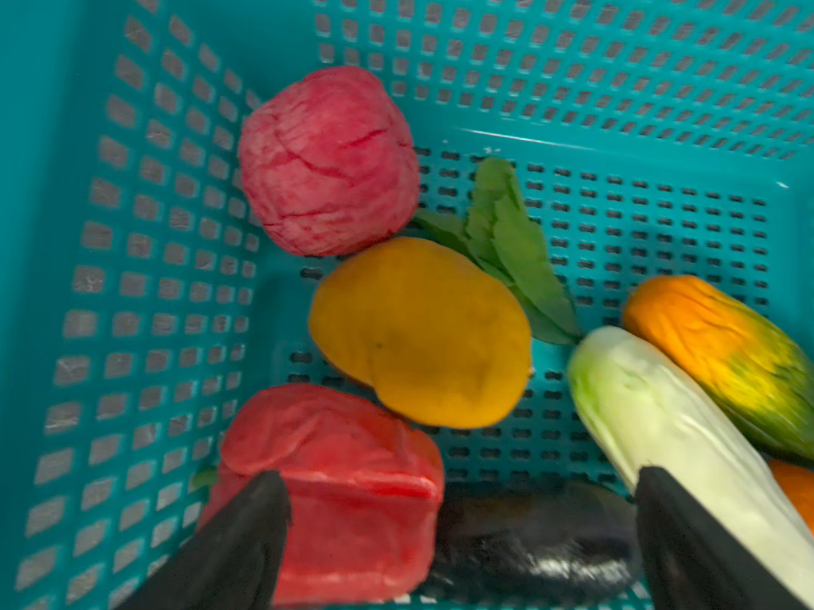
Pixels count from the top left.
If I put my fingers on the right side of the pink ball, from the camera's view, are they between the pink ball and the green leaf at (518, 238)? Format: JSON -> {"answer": "yes"}
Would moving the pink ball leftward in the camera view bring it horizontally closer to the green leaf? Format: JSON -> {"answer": "no"}
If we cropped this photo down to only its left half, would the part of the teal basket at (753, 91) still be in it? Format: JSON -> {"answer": "no"}
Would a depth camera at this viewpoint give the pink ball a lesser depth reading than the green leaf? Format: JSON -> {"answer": "yes"}
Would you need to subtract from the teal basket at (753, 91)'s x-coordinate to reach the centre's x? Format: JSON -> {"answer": "yes"}
